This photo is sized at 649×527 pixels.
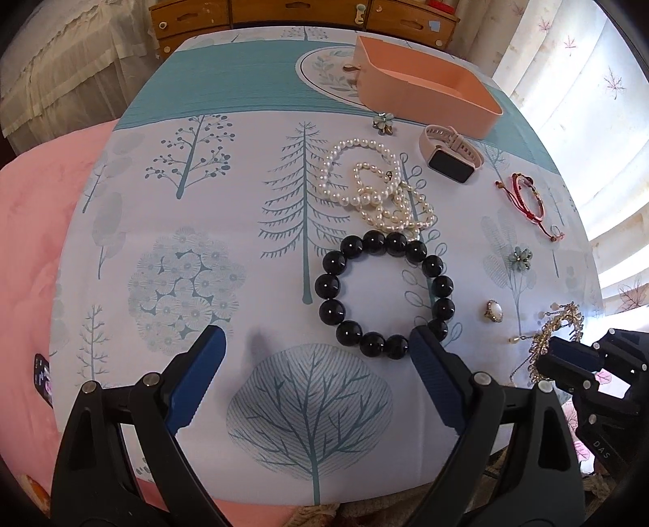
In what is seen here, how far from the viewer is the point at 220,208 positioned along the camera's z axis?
16.8cm

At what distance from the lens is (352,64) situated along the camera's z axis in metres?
0.217

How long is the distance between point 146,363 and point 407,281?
183 mm

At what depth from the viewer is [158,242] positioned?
15.4 cm

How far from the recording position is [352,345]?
13.4cm

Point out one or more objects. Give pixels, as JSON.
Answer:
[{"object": "black bead bracelet", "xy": [385, 292]}]

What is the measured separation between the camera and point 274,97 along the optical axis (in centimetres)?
22.2

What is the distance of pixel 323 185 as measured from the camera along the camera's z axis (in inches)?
6.91

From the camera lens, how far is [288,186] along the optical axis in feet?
0.585

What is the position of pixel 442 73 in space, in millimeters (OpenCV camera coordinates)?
(179, -261, 256)

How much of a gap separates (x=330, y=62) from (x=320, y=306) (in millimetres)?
317

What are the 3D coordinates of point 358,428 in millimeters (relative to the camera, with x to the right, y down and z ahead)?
(24, 104, 122)

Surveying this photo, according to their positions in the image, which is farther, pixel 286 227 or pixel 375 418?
pixel 286 227

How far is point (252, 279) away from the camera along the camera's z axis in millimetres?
151

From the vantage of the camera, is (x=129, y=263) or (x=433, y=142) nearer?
(x=129, y=263)

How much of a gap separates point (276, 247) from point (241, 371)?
3.18 inches

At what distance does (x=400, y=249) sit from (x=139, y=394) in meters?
0.159
